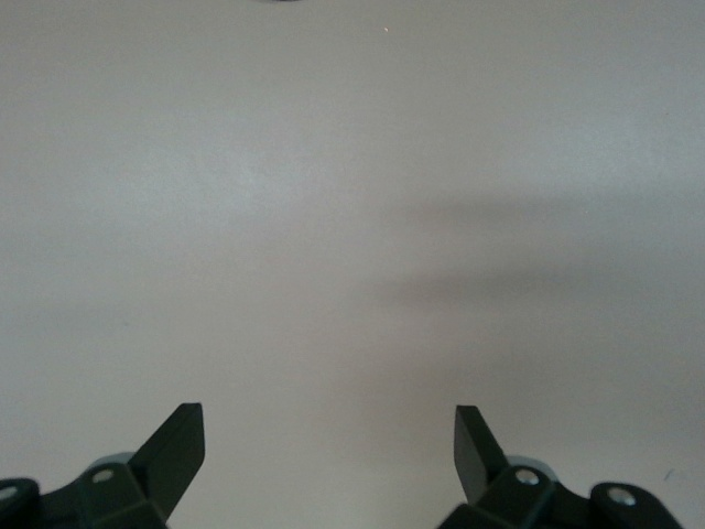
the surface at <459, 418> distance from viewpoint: 12.9 centimetres.
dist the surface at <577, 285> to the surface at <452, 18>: 35.1 centimetres.
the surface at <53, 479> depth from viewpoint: 65.7 centimetres.
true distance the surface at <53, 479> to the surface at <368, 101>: 72.6 centimetres.
